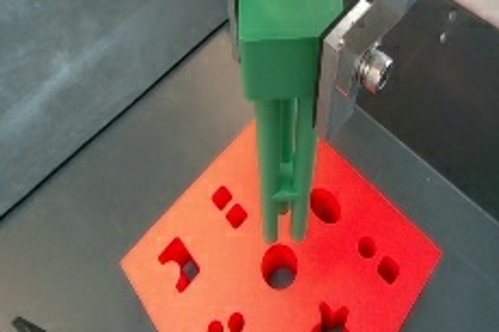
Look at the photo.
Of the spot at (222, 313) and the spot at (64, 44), the spot at (64, 44) is higher.
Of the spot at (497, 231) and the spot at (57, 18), the spot at (57, 18) is higher.
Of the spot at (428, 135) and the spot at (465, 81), the spot at (465, 81) is higher.
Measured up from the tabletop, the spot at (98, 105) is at 1.8 centimeters.
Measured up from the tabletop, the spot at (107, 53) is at 4.7 centimeters.
